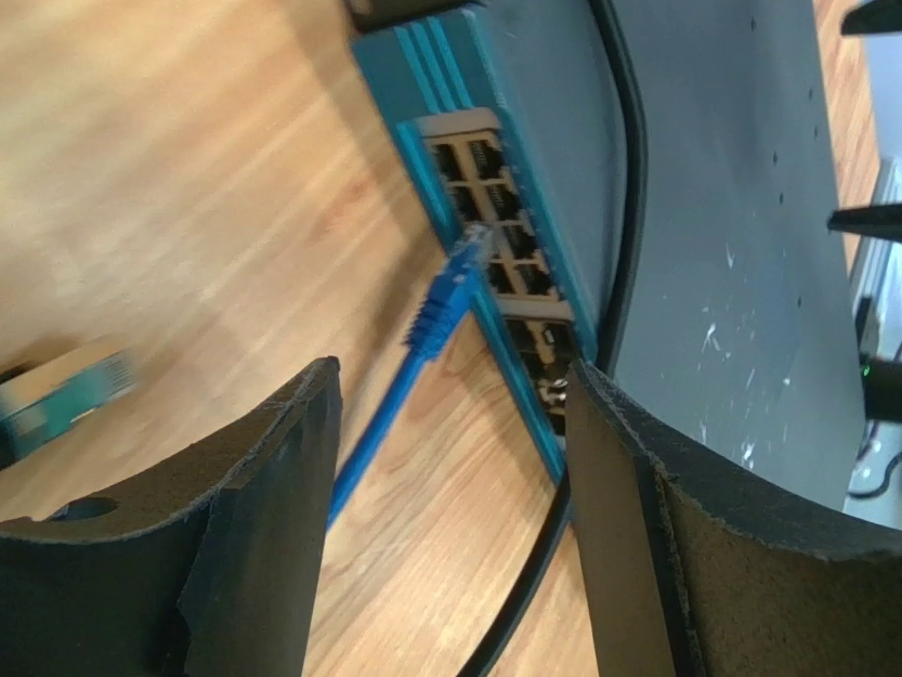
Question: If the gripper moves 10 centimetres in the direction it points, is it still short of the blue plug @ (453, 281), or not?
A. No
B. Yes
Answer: A

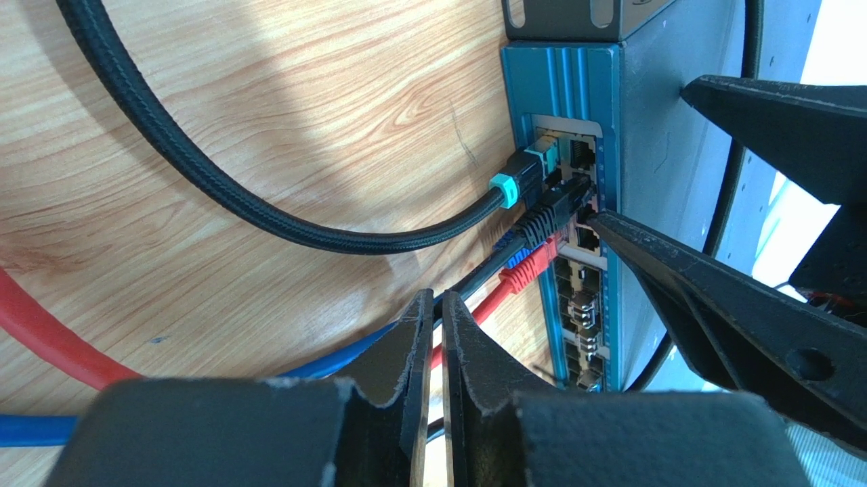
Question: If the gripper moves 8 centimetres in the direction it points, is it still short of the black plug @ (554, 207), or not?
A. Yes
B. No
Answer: B

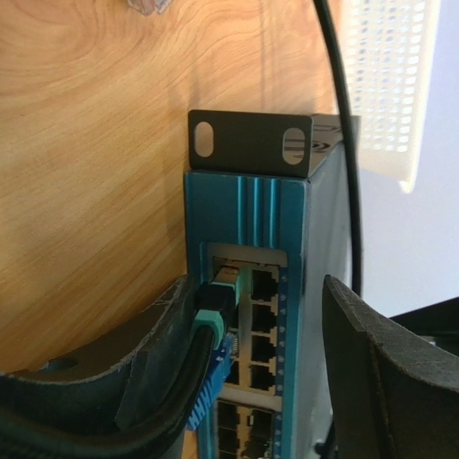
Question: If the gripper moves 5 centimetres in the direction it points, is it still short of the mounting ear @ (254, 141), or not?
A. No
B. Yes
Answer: A

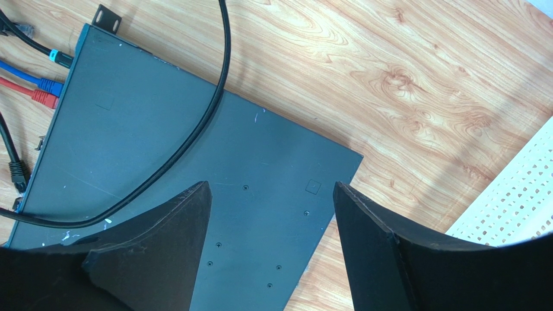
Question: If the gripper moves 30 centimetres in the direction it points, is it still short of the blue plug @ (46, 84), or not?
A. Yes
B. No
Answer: B

